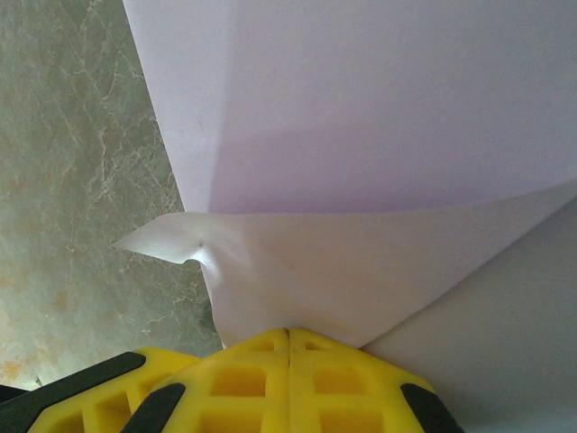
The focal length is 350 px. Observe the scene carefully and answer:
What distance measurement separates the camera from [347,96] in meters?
0.060

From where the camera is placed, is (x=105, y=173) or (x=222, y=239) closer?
(x=222, y=239)

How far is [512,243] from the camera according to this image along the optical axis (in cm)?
5.1

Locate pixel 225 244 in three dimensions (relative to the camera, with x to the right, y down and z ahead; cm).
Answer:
(-1.8, 0.9, 9.8)

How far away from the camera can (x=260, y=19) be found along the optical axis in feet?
0.216

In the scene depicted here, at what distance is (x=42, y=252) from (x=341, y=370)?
0.249 meters

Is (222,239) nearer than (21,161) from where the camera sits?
Yes

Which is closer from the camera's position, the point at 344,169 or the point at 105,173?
the point at 344,169

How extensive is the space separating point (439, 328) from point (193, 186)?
71 mm

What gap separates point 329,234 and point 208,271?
48 millimetres

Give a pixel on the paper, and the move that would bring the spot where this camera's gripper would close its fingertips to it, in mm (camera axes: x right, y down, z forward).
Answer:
(361, 262), offset (14, -25, -22)

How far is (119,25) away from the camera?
9.5 cm

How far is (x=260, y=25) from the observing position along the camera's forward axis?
0.066 m

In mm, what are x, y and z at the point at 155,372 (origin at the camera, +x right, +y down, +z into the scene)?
(-37, 43, 96)

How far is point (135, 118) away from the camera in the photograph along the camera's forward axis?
0.106m

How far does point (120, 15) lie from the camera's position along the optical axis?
0.306ft

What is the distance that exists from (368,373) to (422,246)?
2.7 centimetres

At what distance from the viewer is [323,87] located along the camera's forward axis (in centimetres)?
6.2
